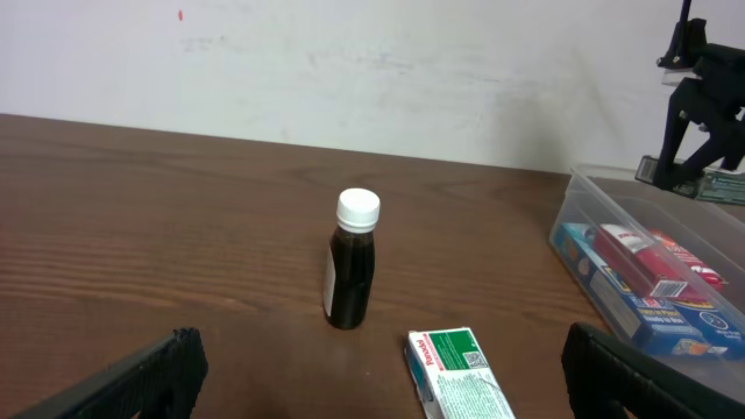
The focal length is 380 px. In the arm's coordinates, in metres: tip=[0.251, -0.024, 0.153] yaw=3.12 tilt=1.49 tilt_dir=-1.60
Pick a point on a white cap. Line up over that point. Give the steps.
White cap: at (357, 208)
Where the gripper would land: below the picture
Error right in the picture ~ -0.001 m
Error up in the picture ~ 0.159 m
Picture right, in the arm's axes = (cos(yaw), sin(yaw)) = (cos(3.12), sin(3.12)) = (-1.000, 0.022)
Picture up, in the arm's axes = (-sin(yaw), cos(yaw)) = (-0.022, -1.000)
Move = error right * picture right + error up * picture up = -0.001 * (-1.000, 0.022) + 0.159 * (-0.022, -1.000) = (-0.002, -0.159) m
Goal = tip + move = (0.251, -0.024) + (-0.002, -0.159) = (0.249, -0.183) m
Length of the move = sqrt((-0.002)**2 + (-0.159)**2) = 0.159 m
Lined up already (within 0.02 m)? 0.159 >= 0.02, so no
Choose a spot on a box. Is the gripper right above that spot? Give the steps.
Box: at (459, 390)
Where the gripper would land: below the picture
Error right in the picture ~ 0.078 m
Error up in the picture ~ 0.084 m
Picture right, in the arm's axes = (cos(yaw), sin(yaw)) = (cos(3.12), sin(3.12)) = (-1.000, 0.022)
Picture up, in the arm's axes = (-sin(yaw), cos(yaw)) = (-0.022, -1.000)
Move = error right * picture right + error up * picture up = 0.078 * (-1.000, 0.022) + 0.084 * (-0.022, -1.000) = (-0.080, -0.082) m
Goal = tip + move = (0.251, -0.024) + (-0.080, -0.082) = (0.171, -0.106) m
Length of the move = sqrt((-0.080)**2 + (-0.082)**2) = 0.115 m
Lined up (within 0.02 m)? 0.115 >= 0.02, so no
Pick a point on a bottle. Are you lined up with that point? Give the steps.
Bottle: at (350, 263)
Where the gripper would land: below the picture
Error right in the picture ~ 0.000 m
Error up in the picture ~ 0.154 m
Picture right, in the arm's axes = (cos(yaw), sin(yaw)) = (cos(3.12), sin(3.12)) = (-1.000, 0.022)
Picture up, in the arm's axes = (-sin(yaw), cos(yaw)) = (-0.022, -1.000)
Move = error right * picture right + error up * picture up = 0.000 * (-1.000, 0.022) + 0.154 * (-0.022, -1.000) = (-0.003, -0.154) m
Goal = tip + move = (0.251, -0.024) + (-0.003, -0.154) = (0.248, -0.178) m
Length of the move = sqrt((-0.003)**2 + (-0.154)**2) = 0.154 m
Lined up (within 0.02 m)? 0.154 >= 0.02, so no
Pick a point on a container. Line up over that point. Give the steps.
Container: at (687, 332)
Where the gripper would land: below the picture
Error right in the picture ~ 0.288 m
Error up in the picture ~ 0.154 m
Picture right, in the arm's axes = (cos(yaw), sin(yaw)) = (cos(3.12), sin(3.12)) = (-1.000, 0.022)
Picture up, in the arm's axes = (-sin(yaw), cos(yaw)) = (-0.022, -1.000)
Move = error right * picture right + error up * picture up = 0.288 * (-1.000, 0.022) + 0.154 * (-0.022, -1.000) = (-0.291, -0.148) m
Goal = tip + move = (0.251, -0.024) + (-0.291, -0.148) = (-0.040, -0.172) m
Length of the move = sqrt((-0.291)**2 + (-0.148)**2) = 0.326 m
Lined up already (within 0.02 m)? 0.326 >= 0.02, so no
